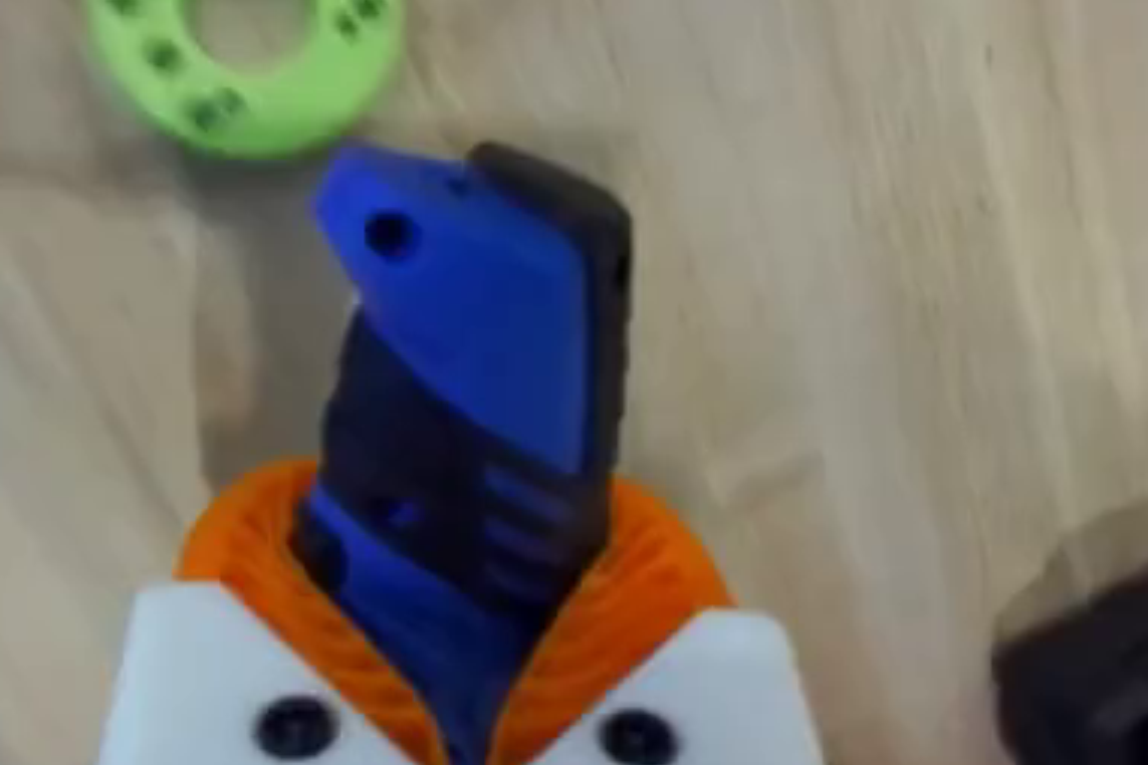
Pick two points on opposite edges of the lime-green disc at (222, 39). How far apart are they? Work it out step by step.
Actual size ≈ 8.7 cm
Edge pixels: (91, 39), (402, 39)
Size in pixels = 402 - 91 = 311 px
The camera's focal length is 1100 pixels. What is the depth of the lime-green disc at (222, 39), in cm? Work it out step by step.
Depth = focal length × actual size / size in pixels = 1100 × 8.7 / 311 = 30.8 cm
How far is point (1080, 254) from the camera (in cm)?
41.9
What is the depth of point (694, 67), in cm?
36.6
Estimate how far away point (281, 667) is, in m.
0.146
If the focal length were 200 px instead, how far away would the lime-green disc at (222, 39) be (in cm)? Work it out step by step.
Depth = focal length × actual size / size in pixels = 200 × 8.7 / 311 = 5.6 cm
